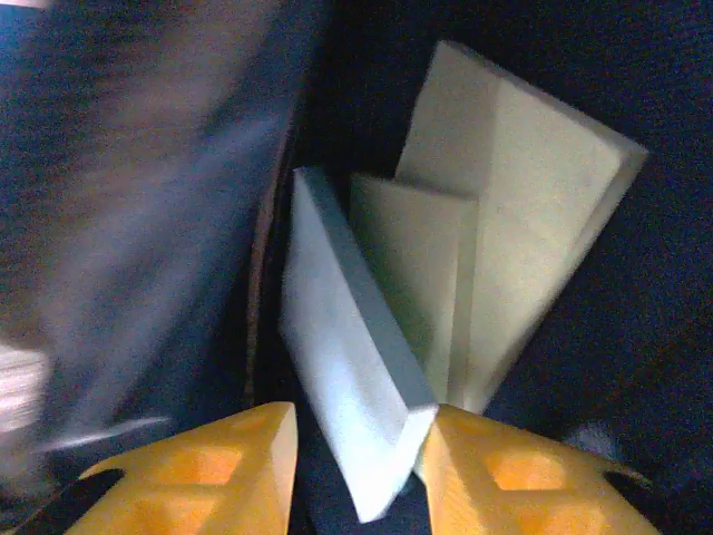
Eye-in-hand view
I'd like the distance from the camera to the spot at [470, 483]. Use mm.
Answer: about 63 mm
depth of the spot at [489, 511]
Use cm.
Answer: about 5.6 cm
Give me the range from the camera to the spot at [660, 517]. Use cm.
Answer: about 5.4 cm
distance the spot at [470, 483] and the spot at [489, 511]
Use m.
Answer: about 0.007 m
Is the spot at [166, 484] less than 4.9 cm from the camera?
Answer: no
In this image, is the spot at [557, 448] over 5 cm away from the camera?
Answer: yes
